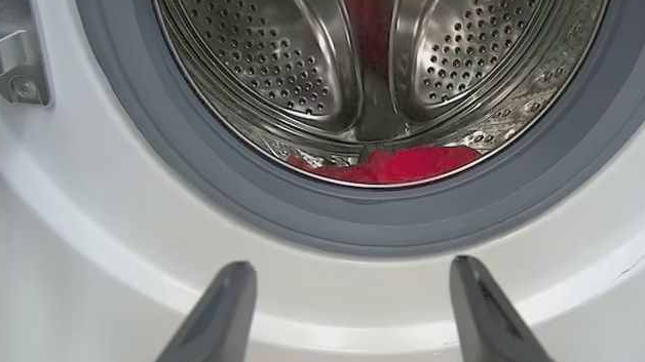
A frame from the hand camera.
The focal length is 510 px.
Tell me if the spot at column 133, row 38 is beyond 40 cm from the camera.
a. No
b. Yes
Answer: a
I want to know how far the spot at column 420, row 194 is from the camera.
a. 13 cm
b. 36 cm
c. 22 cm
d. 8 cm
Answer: b
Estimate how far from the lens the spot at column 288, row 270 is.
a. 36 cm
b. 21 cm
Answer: a
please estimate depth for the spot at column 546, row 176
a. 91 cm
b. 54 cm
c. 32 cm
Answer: c
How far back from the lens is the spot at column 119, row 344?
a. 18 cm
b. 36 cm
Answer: b
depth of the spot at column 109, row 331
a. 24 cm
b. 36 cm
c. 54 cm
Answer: b
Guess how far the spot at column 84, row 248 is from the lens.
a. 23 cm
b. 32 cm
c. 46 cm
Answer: b
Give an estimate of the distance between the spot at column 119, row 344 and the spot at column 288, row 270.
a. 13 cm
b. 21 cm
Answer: a
